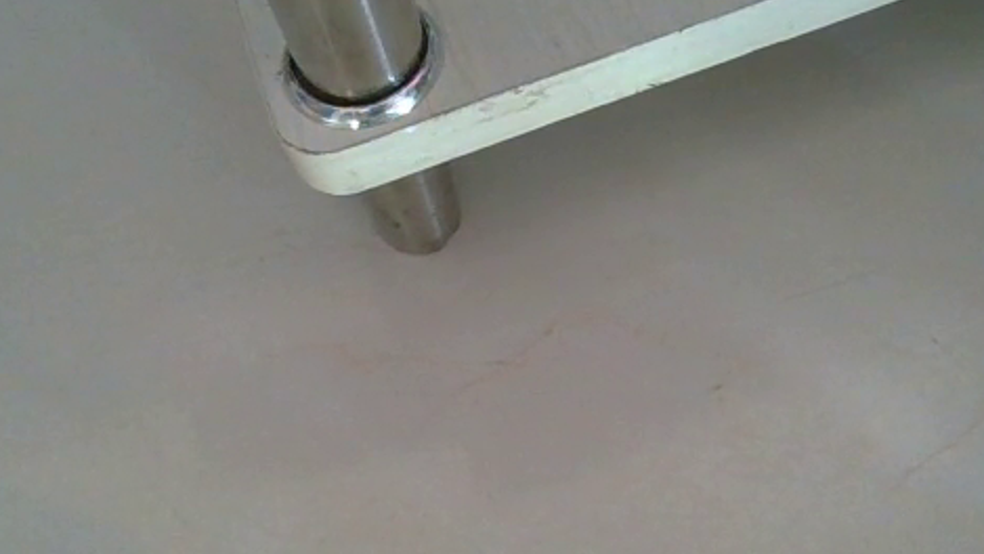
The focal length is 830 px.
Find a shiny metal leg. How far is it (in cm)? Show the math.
Location: (416, 208)
Opposite edges: (379, 228), (458, 201)
Size in the image = sqrt((458 - 379)^2 + (228 - 201)^2) = 83 px
Actual size ≈ 2.1 cm
Depth = focal length * actual size / size in the image = 830 * 2.1 / 83 = 21.0 cm
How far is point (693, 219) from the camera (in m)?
0.211
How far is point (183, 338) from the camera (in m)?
0.213
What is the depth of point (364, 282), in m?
0.214
